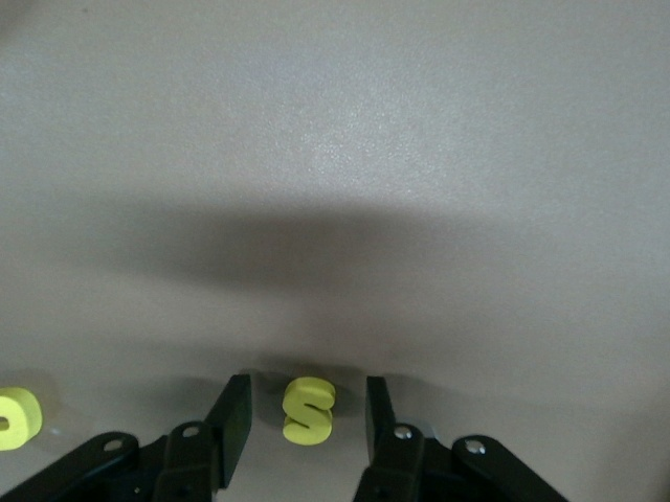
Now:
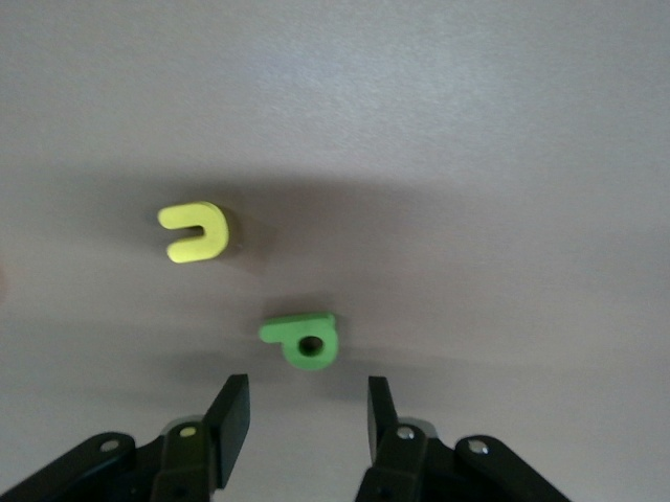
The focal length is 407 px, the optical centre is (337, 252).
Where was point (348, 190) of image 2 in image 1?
[163, 386]
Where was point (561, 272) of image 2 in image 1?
hidden
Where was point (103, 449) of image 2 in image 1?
on the gripper
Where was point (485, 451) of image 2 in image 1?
on the gripper
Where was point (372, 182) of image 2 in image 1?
[187, 380]
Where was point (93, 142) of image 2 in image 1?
out of view
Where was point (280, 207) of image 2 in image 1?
[95, 398]
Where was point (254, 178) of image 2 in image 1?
[69, 368]
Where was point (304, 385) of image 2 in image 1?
out of view
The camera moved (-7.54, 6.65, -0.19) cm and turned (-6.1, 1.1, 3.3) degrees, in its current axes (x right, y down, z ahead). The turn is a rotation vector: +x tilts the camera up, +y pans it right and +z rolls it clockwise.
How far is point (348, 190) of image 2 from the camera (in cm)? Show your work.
Match in image 1: (163, 386)
Lens distortion: small
Corrected for the turn = (163, 386) rotated by (6.1, -1.1, -3.3) degrees = (166, 350)
Shift in x = 166 - 348 = -182 px
Pixels from centre = 166 - 337 = -171 px
Depth = (focal length * move right - pixels from centre * move ahead) / shift = (407 * (-7.54) - (-171) * (-0.19)) / (-182) = (-3068.78 - 32.49) / (-182) = -3101.27 / (-182) = 17.0 cm
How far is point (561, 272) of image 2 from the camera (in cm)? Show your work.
Match in image 1: hidden, so can't triangulate
Estimated depth ≈ 17.9 cm
